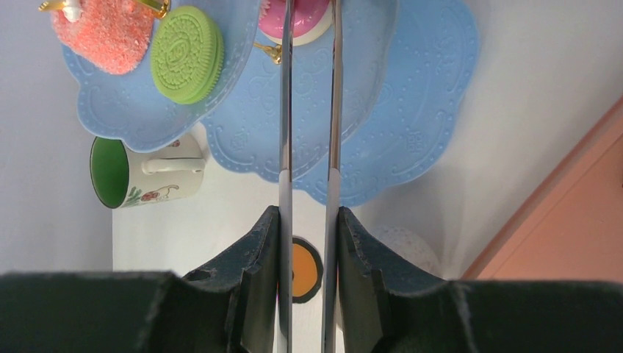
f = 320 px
**Question:** Estimate how much forward motion is left before the fingertips draw even with the pink-topped round at <305, 32>. Use centimeters.
**Answer:** 13.1 cm

